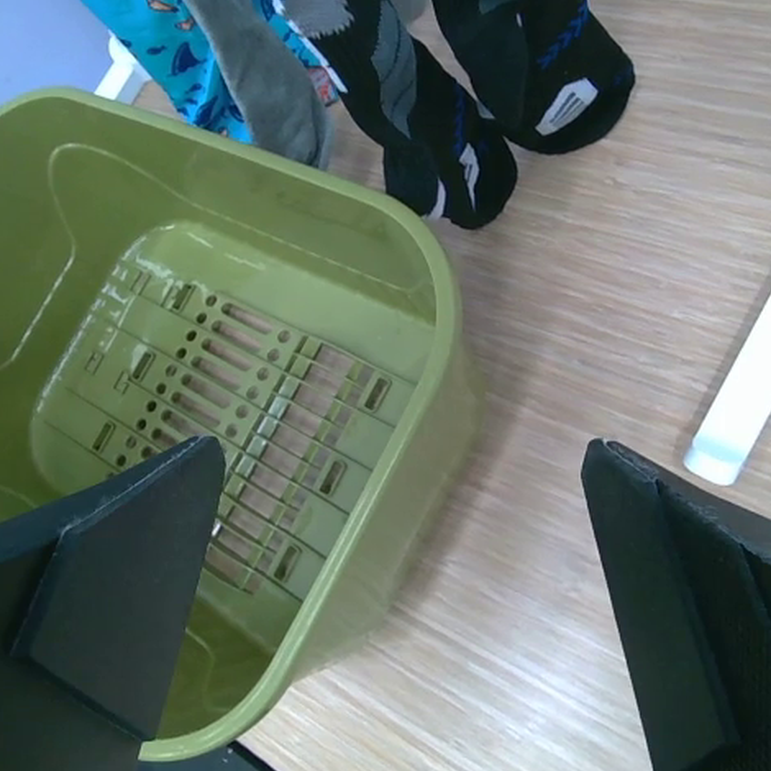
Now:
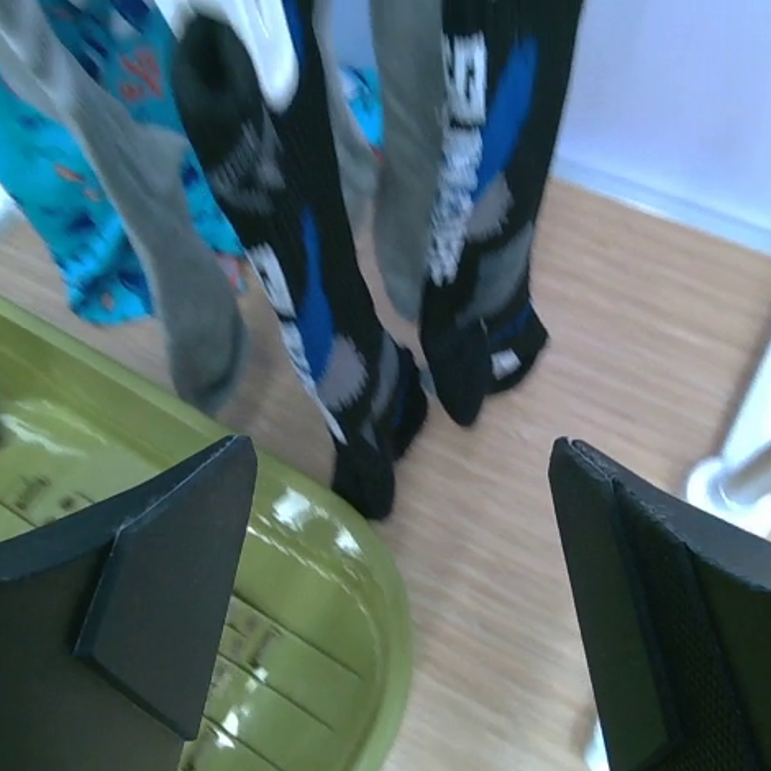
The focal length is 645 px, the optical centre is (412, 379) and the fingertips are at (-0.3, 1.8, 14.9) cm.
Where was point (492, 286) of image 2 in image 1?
out of view
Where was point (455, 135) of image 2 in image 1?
out of view
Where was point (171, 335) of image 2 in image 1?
[246, 106]
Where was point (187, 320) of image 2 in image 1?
[260, 93]
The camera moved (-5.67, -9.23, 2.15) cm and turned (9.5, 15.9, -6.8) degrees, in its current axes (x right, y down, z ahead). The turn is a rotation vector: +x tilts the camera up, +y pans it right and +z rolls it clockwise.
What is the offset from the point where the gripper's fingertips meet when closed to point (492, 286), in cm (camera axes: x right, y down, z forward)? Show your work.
Match in image 1: out of view, so can't triangulate
Depth: about 27.2 cm
Right of the camera = (x - centre x) * depth / focal length = (492 - 412) * 27.2 / 645 = 3.4 cm
Down from the camera = (y - centre y) * depth / focal length = (286 - 379) * 27.2 / 645 = -3.9 cm
Offset = (right, down, depth) - fingertips = (3.4, -3.9, 27.2) - (-0.3, 1.8, 14.9) = (3.7, -5.7, 12.3) cm
Between the fingers? no
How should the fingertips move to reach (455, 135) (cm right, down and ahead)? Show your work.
Match in image 1: out of view, so can't triangulate
Depth: about 18.2 cm
Right of the camera = (x - centre x) * depth / focal length = (455 - 412) * 18.2 / 645 = 1.2 cm
Down from the camera = (y - centre y) * depth / focal length = (135 - 379) * 18.2 / 645 = -6.9 cm
Offset = (right, down, depth) - fingertips = (1.2, -6.9, 18.2) - (-0.3, 1.8, 14.9) = (1.5, -8.7, 3.3) cm
Between the fingers? no
